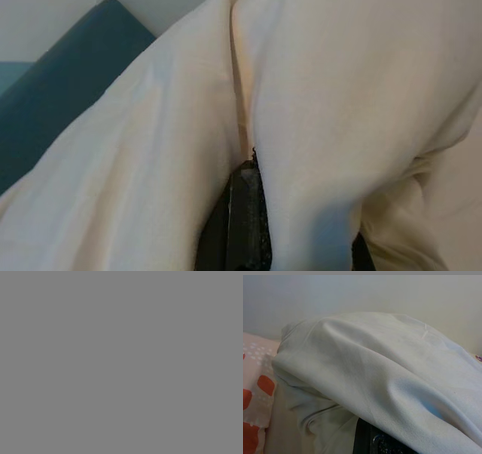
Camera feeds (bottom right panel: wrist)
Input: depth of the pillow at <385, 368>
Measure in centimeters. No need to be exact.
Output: 7 centimeters
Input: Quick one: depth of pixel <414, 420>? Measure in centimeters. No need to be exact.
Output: 6 centimeters
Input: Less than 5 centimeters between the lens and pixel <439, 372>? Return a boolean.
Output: false
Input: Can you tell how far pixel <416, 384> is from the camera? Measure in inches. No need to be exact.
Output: 3 inches
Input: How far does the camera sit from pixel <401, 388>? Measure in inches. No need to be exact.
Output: 3 inches
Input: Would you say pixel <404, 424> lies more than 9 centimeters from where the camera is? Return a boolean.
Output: false
